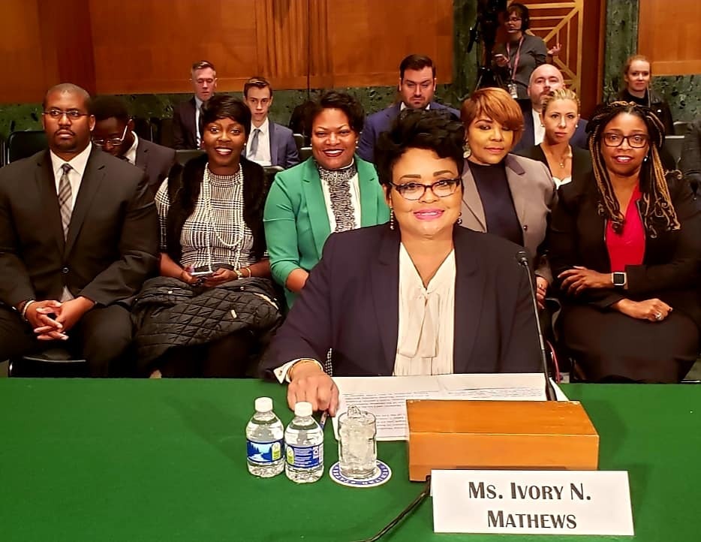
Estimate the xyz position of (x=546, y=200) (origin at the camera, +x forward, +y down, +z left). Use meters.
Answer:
(2.97, -0.27, -0.76)

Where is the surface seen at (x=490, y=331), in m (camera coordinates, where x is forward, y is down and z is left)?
(1.85, 0.15, -0.34)

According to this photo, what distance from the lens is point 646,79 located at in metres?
5.61

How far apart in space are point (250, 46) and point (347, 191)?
445cm

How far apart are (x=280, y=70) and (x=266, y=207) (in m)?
4.31

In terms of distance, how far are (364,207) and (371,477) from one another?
5.81 feet

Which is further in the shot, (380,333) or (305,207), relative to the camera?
(305,207)

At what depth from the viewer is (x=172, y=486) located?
4.33ft

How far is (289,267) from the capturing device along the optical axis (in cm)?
288

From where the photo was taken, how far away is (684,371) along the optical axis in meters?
2.67

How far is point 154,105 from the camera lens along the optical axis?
23.1ft

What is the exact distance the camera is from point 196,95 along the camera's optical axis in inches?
223

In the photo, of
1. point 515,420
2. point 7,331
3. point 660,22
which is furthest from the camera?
point 660,22

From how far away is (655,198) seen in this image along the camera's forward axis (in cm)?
281

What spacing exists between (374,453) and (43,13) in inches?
243

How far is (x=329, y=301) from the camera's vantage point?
1.92 meters

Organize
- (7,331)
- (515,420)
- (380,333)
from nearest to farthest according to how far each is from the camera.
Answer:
(515,420) < (380,333) < (7,331)

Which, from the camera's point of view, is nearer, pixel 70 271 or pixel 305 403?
pixel 305 403

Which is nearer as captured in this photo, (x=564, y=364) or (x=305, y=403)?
(x=305, y=403)

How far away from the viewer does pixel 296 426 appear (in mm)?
1337

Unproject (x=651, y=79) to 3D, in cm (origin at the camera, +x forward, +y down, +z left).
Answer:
(665, -166, -261)

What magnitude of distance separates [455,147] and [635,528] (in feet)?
3.12

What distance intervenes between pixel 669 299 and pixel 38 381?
215 centimetres
